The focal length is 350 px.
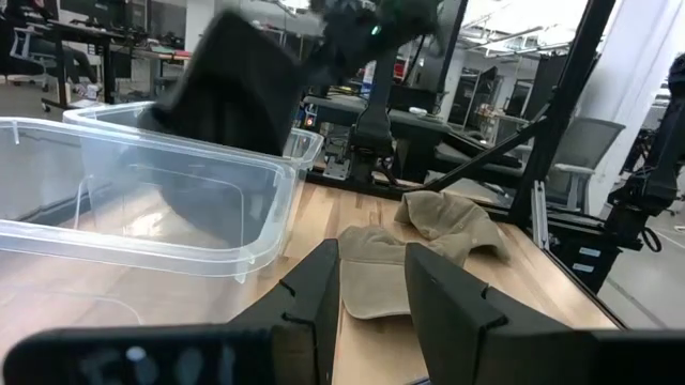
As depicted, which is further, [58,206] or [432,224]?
[432,224]

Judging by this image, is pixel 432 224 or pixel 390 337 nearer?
pixel 390 337

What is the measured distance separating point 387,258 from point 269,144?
0.683 ft

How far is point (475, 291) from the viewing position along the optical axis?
73 mm

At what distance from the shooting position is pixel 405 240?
53.8 cm

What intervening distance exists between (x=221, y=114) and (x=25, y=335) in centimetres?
25.7

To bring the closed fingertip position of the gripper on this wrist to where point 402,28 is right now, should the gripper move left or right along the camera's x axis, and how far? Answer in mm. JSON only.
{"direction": "right", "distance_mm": 61}

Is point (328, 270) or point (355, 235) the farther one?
point (355, 235)

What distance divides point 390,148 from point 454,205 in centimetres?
18.9

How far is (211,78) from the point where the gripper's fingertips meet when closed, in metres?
0.332

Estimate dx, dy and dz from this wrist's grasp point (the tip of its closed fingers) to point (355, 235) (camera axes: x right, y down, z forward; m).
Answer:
(0.004, 0.037, 0.371)

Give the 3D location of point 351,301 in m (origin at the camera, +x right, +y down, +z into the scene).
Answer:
(0.007, 0.112, 0.368)

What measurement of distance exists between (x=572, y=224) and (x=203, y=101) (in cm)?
71.5

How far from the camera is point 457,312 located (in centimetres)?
7.0

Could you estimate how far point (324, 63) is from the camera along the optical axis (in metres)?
0.440

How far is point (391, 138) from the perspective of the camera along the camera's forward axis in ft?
2.292

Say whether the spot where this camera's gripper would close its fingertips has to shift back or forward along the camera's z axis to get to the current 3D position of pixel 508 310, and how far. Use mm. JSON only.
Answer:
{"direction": "back", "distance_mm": 45}

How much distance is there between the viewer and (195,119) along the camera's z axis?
15.01 inches

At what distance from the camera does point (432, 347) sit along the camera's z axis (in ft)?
0.274

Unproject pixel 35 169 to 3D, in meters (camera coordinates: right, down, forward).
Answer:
(-0.311, -0.026, 0.344)

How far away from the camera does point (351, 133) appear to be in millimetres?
712

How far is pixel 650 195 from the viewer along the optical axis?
65.8 centimetres

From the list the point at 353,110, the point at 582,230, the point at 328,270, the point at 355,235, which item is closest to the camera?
the point at 328,270

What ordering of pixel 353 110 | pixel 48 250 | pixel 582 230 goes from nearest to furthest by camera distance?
pixel 48 250, pixel 582 230, pixel 353 110

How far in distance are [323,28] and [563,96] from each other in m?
0.460

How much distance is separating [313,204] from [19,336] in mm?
382

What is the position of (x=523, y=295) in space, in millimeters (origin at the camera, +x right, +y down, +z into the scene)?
(235, 132, 453)
